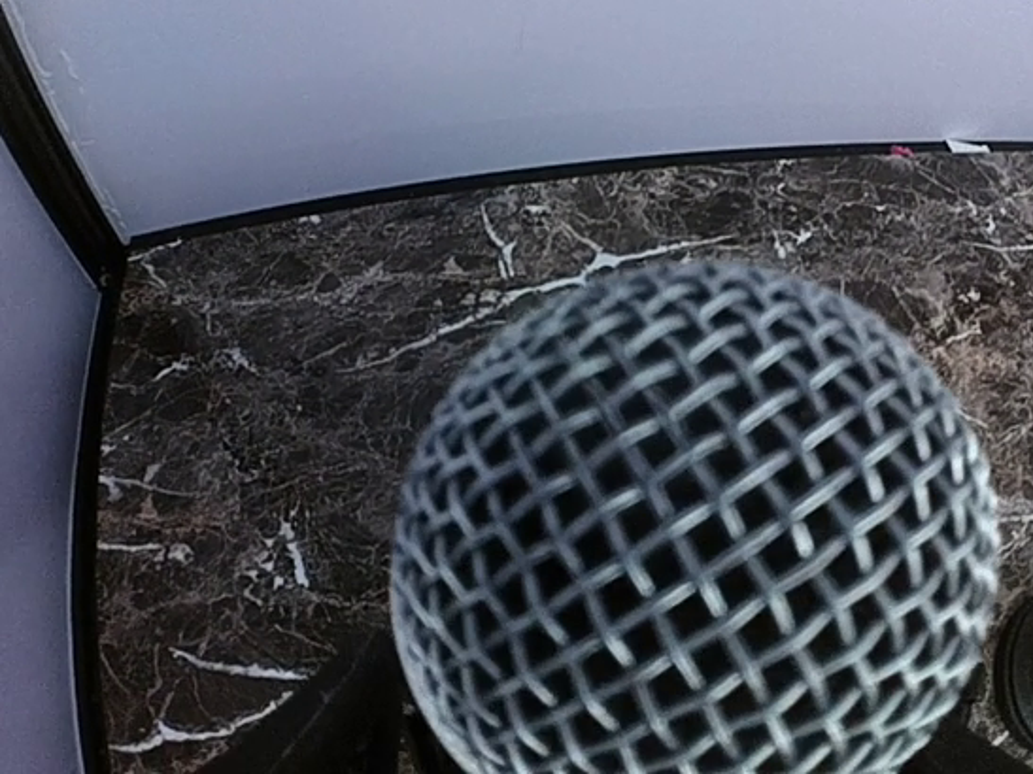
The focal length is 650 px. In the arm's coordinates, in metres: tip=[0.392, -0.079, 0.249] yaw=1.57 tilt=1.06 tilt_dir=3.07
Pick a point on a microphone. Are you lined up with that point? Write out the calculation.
Microphone: pixel (699, 537)
Spot straight below the gripper: (604, 667)
Error right in the picture: about 0.003 m
Error up in the picture: about 0.006 m
Picture right, in the arm's axes = (cos(yaw), sin(yaw)) = (cos(1.57), sin(1.57)) = (0.001, 1.000)
Picture up, in the arm's axes = (-sin(yaw), cos(yaw)) = (-1.000, 0.001)
Move = error right * picture right + error up * picture up = 0.003 * (0.001, 1.000) + 0.006 * (-1.000, 0.001) = (-0.006, 0.003) m
Target = tip + move = (0.392, -0.079) + (-0.006, 0.003) = (0.386, -0.076) m
Distance to move = sqrt((-0.006)^2 + 0.003^2) = 0.007 m
Lined up (within 0.02 m)? 0.007 < 0.02, so yes
